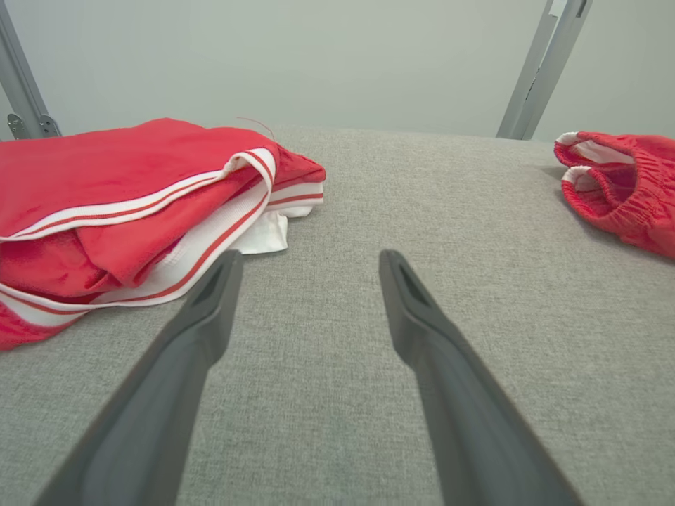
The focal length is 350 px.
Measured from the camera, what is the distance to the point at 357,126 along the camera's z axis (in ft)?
2.341

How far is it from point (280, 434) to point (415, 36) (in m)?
0.675

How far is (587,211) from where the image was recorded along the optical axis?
276 mm

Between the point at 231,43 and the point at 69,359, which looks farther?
the point at 231,43

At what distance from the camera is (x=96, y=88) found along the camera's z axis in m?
0.630

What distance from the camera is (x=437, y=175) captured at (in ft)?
1.033

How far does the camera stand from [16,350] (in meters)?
0.160

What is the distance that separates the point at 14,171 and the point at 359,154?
0.275 metres

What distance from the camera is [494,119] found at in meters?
0.720

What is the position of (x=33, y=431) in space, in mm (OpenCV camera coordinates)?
(-134, 80, 136)

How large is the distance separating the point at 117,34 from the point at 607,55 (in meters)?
0.900

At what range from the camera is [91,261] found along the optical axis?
0.539 feet

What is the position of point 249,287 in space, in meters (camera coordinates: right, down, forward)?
(-0.052, 0.020, 0.201)

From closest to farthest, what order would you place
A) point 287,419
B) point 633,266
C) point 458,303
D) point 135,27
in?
point 287,419, point 458,303, point 633,266, point 135,27

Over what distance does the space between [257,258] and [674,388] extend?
0.231 metres

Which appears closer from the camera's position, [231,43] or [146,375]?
[146,375]

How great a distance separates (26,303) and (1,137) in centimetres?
69.4

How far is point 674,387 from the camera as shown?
0.601 ft

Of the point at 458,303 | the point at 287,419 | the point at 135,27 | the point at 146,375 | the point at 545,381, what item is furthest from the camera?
the point at 135,27

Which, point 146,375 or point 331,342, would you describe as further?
point 331,342

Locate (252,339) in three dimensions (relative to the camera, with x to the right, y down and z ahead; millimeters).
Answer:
(-44, 45, 178)

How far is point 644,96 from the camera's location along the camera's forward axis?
0.694 meters

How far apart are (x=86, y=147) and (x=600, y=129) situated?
897 millimetres
